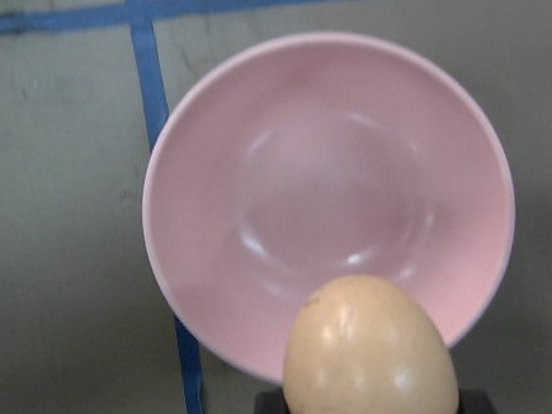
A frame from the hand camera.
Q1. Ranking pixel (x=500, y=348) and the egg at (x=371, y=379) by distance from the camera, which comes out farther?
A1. Pixel (x=500, y=348).

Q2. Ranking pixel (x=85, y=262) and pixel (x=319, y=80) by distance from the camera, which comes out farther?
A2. Pixel (x=85, y=262).

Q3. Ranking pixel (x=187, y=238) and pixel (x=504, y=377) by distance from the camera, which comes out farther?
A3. Pixel (x=504, y=377).

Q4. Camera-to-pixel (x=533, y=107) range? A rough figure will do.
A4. 269 mm.

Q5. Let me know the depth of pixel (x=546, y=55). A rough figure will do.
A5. 264 mm.

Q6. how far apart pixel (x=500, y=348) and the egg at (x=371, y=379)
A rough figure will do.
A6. 190 mm.

